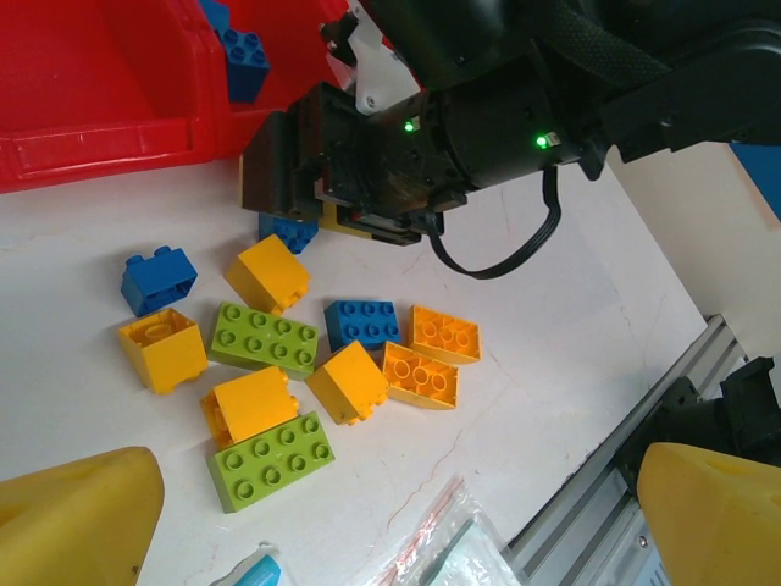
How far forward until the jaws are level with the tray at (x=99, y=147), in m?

Approximately 0.199 metres.

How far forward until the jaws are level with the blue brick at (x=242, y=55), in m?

Approximately 0.311 metres.

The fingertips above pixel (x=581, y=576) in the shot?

Yes.

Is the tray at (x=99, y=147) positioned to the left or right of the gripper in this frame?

Pretty sure it's left.

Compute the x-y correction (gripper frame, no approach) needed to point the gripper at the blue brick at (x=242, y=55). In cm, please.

Shift 11.0 centimetres left and 7.7 centimetres up.

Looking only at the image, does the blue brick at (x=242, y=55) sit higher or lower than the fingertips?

In the image, the blue brick at (x=242, y=55) appears higher than the fingertips.

